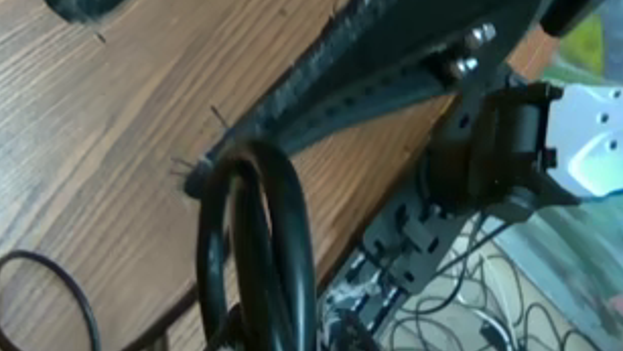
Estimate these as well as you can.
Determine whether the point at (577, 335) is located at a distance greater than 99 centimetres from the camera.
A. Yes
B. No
A

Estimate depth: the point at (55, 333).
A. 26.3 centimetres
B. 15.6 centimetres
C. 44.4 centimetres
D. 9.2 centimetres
C

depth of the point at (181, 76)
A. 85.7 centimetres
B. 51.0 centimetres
B

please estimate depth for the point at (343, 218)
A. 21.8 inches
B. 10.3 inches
A

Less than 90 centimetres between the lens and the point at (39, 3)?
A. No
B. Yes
B

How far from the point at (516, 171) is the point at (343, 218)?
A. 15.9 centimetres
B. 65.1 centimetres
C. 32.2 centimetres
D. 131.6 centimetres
A

